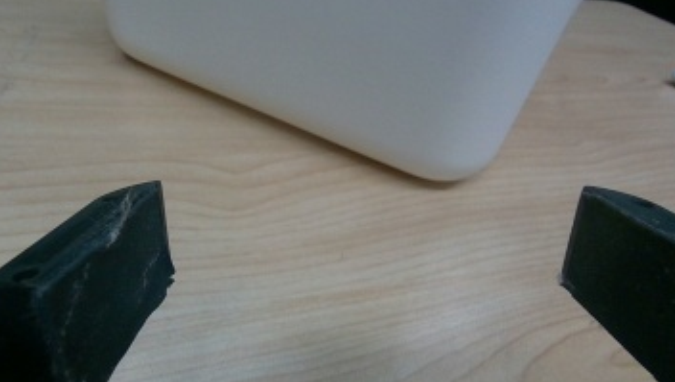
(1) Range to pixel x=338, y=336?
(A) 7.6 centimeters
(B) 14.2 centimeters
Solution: B
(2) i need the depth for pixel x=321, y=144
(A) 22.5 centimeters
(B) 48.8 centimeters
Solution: A
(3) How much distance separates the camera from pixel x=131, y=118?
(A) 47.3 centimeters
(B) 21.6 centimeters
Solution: B
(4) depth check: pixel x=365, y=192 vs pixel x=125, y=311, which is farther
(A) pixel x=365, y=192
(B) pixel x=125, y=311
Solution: A
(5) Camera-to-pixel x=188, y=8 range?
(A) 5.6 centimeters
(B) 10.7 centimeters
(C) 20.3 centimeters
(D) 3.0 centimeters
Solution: C
